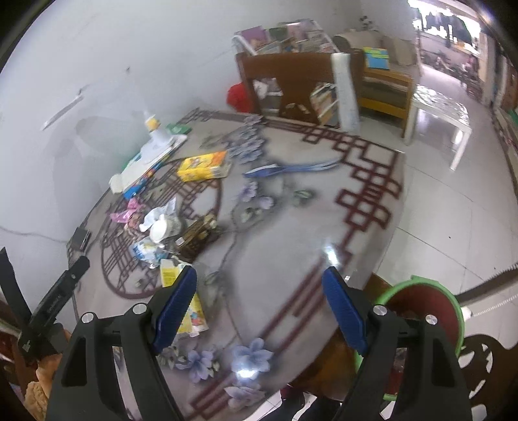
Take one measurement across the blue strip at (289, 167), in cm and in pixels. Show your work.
True size ≈ 21.0 cm
Endpoints: (243, 173), (339, 162)
Size in the image = √((339 − 243)² + (173 − 162)²) = 97 px
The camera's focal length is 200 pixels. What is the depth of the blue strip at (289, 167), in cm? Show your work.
Depth = focal length × true size / size in the image = 200 × 21.0 / 97 = 43.3 cm
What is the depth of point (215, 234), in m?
0.367
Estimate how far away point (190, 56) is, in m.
0.664
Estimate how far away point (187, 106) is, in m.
0.806
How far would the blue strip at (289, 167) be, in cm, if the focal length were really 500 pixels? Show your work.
Depth = focal length × true size / size in the image = 500 × 21.0 / 97 = 108.2 cm
